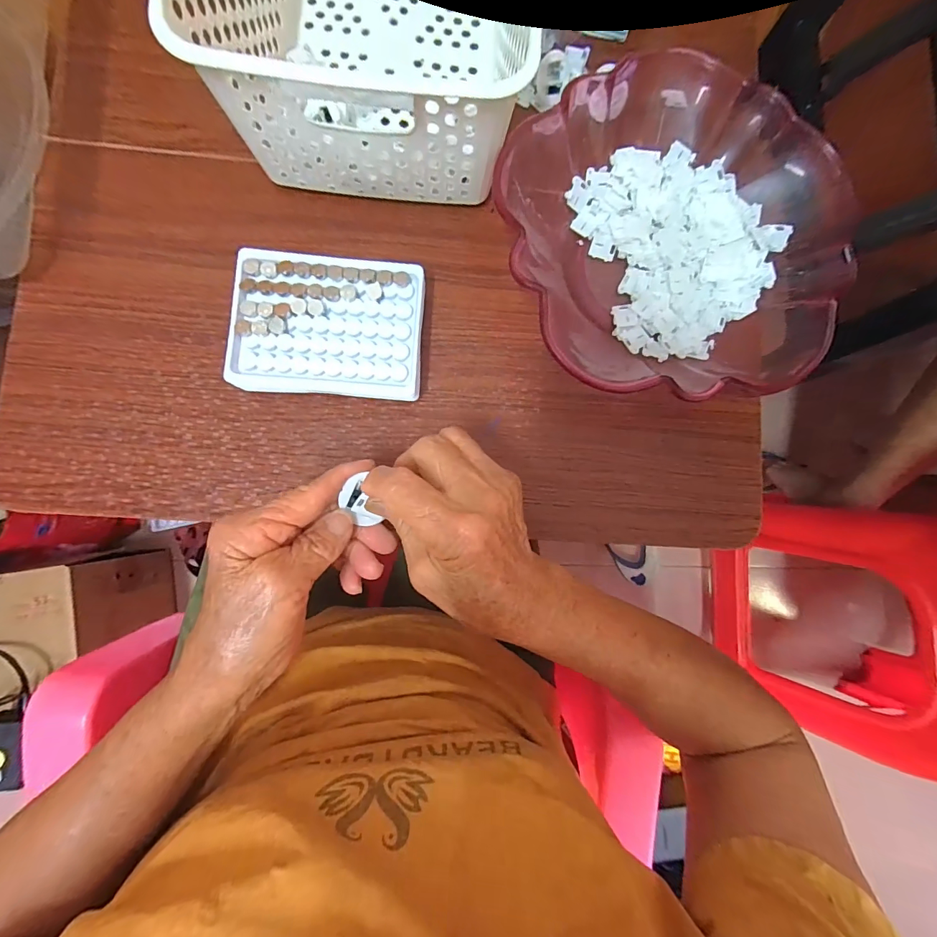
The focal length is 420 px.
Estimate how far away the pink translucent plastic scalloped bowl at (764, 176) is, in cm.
31.1
